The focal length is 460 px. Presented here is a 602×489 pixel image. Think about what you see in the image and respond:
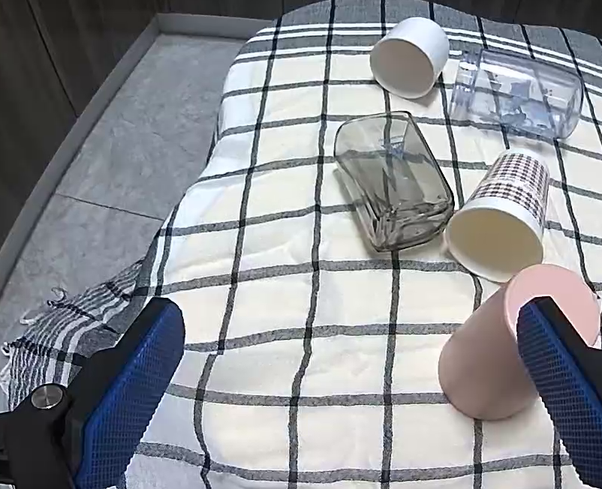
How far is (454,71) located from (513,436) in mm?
370

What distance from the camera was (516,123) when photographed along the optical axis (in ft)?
1.263

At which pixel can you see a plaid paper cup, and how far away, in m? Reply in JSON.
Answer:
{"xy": [503, 217], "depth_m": 0.287}

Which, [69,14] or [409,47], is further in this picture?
[69,14]

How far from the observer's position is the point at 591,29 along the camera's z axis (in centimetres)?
88.8

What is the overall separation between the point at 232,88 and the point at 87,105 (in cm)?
74.1

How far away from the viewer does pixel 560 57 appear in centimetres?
46.8

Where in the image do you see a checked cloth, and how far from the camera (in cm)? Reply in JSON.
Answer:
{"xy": [326, 343], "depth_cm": 31.3}

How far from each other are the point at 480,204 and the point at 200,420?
23.6 centimetres

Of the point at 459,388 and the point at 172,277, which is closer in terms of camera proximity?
the point at 459,388

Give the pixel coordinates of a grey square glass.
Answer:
[394,187]

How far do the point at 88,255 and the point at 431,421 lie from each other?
836mm

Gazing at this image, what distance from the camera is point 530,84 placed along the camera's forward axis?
355 millimetres

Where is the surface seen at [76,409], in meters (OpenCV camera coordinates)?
(-0.042, 0.032, 0.075)

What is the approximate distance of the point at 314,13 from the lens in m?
0.512

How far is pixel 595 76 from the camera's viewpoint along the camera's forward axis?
0.451 meters

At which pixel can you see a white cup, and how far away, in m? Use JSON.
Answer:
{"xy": [408, 58], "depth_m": 0.393}

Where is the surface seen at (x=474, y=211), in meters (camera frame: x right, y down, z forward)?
(0.118, -0.020, 0.298)

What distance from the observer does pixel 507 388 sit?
0.231 meters

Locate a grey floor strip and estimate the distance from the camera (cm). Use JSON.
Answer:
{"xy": [86, 193], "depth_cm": 99.3}

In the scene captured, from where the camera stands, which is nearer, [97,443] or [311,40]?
[97,443]

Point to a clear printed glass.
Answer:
(518, 102)

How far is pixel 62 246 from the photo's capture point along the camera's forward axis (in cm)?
92.4
